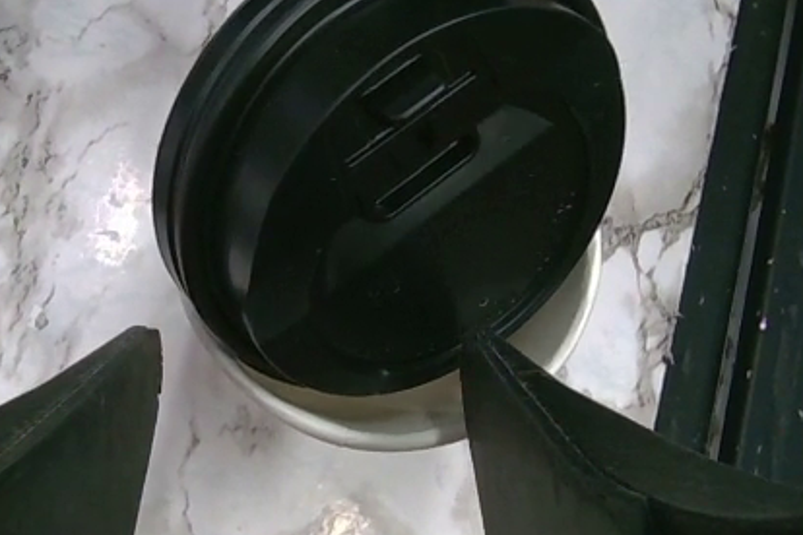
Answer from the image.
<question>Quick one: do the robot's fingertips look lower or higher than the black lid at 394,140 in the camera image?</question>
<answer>Lower.</answer>
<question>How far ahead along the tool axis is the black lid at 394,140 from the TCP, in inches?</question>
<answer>About 0.3 in.</answer>
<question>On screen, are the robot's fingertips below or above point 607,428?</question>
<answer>Above.</answer>
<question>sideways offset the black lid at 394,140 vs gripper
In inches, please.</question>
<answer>0.6 in right.</answer>
